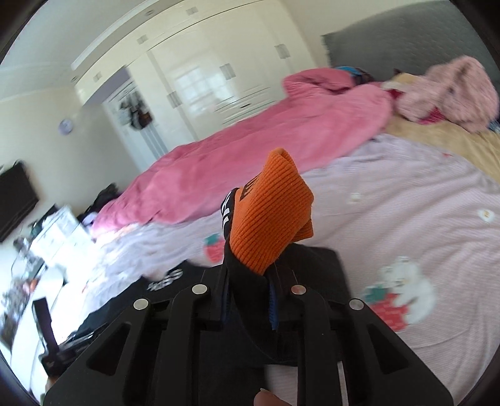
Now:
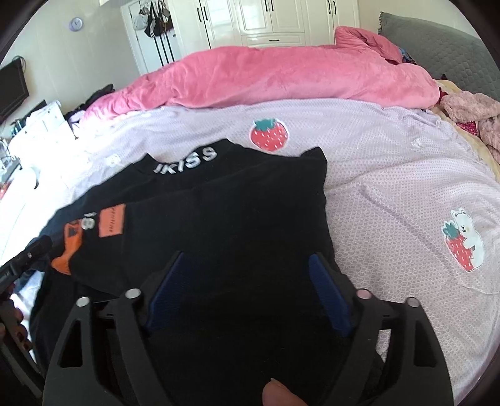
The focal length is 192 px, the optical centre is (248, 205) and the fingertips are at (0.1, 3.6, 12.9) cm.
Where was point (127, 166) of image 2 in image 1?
[131, 284]
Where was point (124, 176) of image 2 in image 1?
[131, 291]
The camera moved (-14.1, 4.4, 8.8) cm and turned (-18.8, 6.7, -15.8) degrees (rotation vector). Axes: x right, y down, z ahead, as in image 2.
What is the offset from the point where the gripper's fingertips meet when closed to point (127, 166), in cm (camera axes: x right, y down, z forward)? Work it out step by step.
Match in image 1: (131, 284)
Lens distortion: too large to triangulate
Depth by eye ≈ 25.9 cm
Right of the camera ≈ -19.4 cm
Down from the camera ≈ -6.2 cm
Offset = (right, down, depth) - fingertips = (-19.4, -6.2, 25.9) - (0.1, 3.6, 12.9) = (-19.5, -9.8, 13.0) cm
If I closed now, would that point be between the fingertips? no
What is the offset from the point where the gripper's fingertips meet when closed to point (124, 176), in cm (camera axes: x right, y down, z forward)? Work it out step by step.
Match in image 1: (131, 291)
Lens distortion: too large to triangulate
Depth by eye ≈ 24.9 cm
Right of the camera ≈ -19.1 cm
Down from the camera ≈ -4.5 cm
Offset = (right, down, depth) - fingertips = (-19.1, -4.5, 24.9) - (0.1, 3.6, 12.9) = (-19.2, -8.1, 12.0) cm
If I closed now, would that point be between the fingertips? no
